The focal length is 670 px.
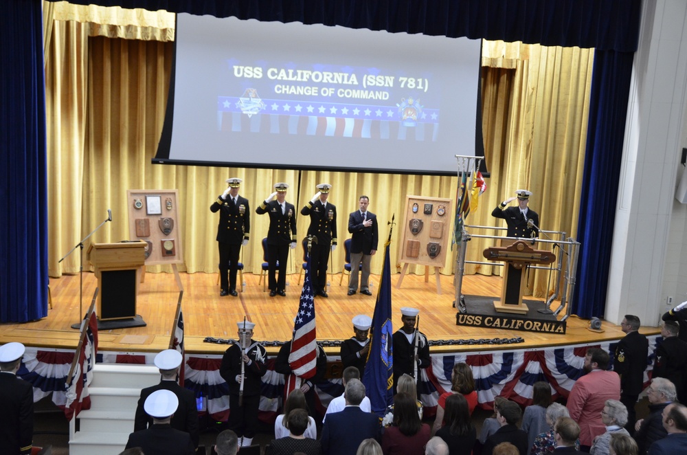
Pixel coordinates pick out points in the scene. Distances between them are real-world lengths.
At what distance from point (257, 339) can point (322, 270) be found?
241 cm

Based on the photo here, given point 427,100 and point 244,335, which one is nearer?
point 244,335

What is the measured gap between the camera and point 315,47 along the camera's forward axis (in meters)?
9.12

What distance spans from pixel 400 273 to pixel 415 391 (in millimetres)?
5861

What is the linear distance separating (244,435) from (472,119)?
221 inches

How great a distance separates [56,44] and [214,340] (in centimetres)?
535

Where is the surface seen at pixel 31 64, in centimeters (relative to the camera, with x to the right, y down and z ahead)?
(-351, -183, 754)

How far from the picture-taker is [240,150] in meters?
9.17

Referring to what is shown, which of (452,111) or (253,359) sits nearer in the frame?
(253,359)

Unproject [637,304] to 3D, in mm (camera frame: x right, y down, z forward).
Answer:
(3951, 1028, 9016)

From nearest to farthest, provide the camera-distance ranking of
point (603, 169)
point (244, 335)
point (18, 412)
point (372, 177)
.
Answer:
point (18, 412)
point (244, 335)
point (603, 169)
point (372, 177)

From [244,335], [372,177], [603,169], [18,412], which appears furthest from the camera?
[372,177]

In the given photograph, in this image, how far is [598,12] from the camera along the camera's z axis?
8.84 meters

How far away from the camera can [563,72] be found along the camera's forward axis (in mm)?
10023

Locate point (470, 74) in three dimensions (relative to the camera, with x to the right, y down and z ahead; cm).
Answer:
(182, -220, 965)

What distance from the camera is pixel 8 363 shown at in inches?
190

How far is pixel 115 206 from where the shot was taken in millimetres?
10680

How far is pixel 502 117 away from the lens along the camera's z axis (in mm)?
11891

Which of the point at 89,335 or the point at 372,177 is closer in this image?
the point at 89,335

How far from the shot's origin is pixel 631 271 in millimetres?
9008

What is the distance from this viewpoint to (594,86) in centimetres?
918

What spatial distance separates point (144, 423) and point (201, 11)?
5.17 metres

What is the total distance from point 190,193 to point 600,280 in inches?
252
